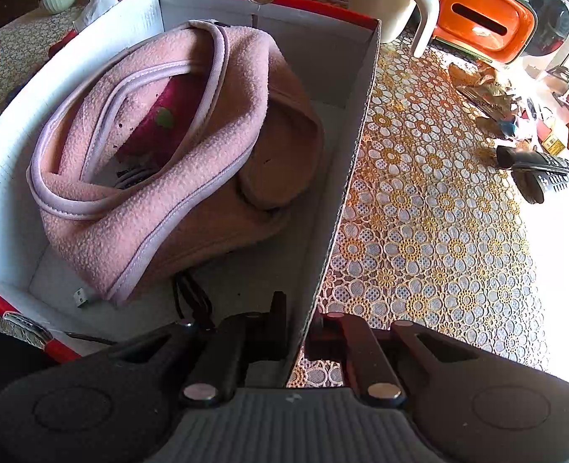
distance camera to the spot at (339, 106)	10.9 inches.
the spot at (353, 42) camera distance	8.3 inches.
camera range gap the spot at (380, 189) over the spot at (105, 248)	5.3 inches.
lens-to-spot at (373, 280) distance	8.7 inches.
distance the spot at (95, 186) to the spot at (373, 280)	7.5 inches.
